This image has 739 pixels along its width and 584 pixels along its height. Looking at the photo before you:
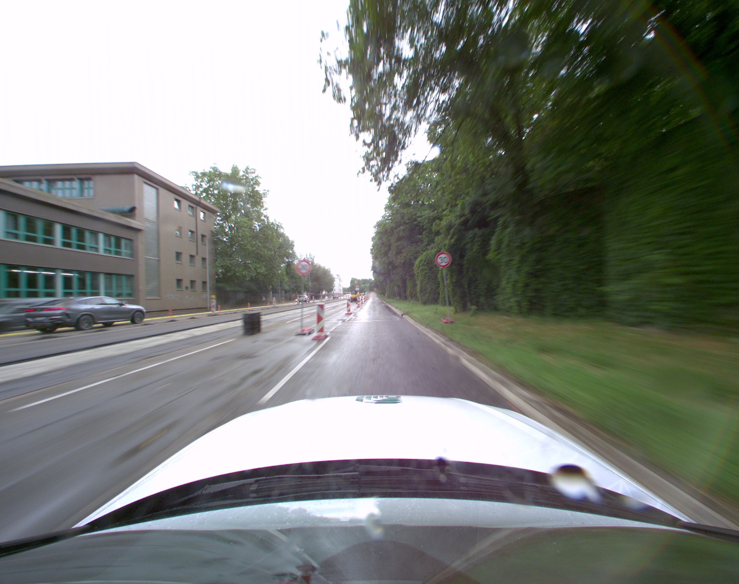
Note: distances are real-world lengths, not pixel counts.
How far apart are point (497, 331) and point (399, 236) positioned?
30212 millimetres

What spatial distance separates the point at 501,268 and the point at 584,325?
14.0 ft

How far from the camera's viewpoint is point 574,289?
29.0 ft

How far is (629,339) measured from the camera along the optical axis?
17.4 ft

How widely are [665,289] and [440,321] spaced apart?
656 cm

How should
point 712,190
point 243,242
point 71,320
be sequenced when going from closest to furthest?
1. point 712,190
2. point 71,320
3. point 243,242

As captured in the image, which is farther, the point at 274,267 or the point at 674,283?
the point at 274,267

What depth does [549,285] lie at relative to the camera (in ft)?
30.7

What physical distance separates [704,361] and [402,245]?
33.1 metres

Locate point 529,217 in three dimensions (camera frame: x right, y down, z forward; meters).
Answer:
(5.57, -2.60, 9.98)

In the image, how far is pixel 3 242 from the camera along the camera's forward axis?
65.2ft

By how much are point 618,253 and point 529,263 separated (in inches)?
112

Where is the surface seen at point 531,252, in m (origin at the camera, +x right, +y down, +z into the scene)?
(5.44, -1.31, 9.61)

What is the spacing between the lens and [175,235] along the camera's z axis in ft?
127

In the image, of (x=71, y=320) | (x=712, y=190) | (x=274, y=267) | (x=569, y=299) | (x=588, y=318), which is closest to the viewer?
(x=712, y=190)

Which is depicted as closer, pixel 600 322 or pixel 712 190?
pixel 712 190

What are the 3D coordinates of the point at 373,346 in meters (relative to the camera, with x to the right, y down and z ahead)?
(-0.04, 1.61, 8.00)

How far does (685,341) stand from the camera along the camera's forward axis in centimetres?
449

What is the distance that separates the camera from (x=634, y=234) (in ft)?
20.6

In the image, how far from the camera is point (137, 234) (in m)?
31.3

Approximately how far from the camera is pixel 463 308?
598 inches

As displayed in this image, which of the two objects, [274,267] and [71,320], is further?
[274,267]

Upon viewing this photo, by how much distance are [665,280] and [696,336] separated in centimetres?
119
